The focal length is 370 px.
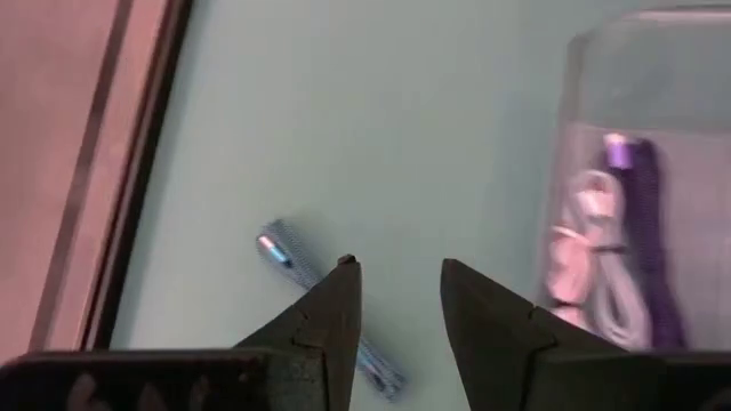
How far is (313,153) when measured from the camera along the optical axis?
321mm

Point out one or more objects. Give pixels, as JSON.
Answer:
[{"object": "teal cable", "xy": [286, 251]}]

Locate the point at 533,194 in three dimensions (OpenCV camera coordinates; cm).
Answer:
(12.3, -1.1, 27.5)

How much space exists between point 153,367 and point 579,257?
11.18 inches

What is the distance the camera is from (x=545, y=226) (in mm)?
271

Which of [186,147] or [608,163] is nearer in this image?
[608,163]

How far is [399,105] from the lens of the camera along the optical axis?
30.9 cm

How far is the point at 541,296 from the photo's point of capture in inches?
10.45

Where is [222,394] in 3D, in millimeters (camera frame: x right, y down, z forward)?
(-14, 18, 36)

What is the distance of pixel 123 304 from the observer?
0.35m

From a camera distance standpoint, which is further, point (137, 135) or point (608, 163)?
point (137, 135)

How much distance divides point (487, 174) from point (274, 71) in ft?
0.69

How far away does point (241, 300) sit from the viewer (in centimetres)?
32.1

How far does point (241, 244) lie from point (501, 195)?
0.22 meters

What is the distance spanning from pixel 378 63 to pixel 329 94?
50mm

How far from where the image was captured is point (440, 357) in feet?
0.91

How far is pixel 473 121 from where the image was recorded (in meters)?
0.29
